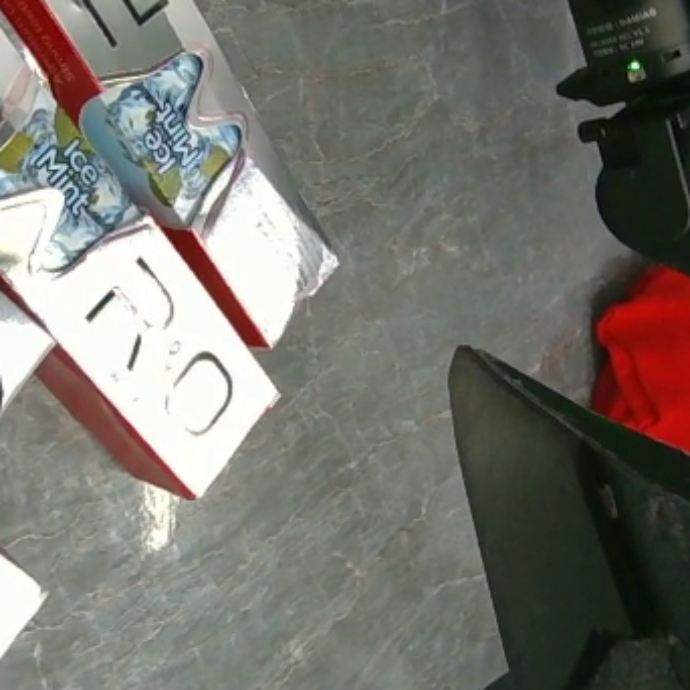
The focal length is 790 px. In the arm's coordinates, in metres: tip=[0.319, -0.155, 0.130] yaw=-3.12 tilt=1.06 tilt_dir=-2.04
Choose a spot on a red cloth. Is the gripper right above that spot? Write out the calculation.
Red cloth: at (674, 382)
Going straight down, the gripper lands at: (40, 345)
Offset right in the picture ≈ 0.437 m
Offset up in the picture ≈ -0.051 m
Picture right, in the arm's axes = (cos(yaw), sin(yaw)) = (cos(-3.12), sin(-3.12)) = (-1.000, -0.022)
Picture up, in the arm's axes = (-sin(yaw), cos(yaw)) = (0.022, -1.000)
Move = offset right × picture right + offset up × picture up = 0.437 × (-1.000, -0.022) + (-0.051) × (0.022, -1.000) = (-0.438, 0.041) m
Target = tip + move = (0.319, -0.155) + (-0.438, 0.041) = (-0.119, -0.114) m
Distance to move = √((-0.438)² + 0.041²) = 0.440 m
Lined up (within 0.02 m)? 0.440 ≥ 0.02, so no
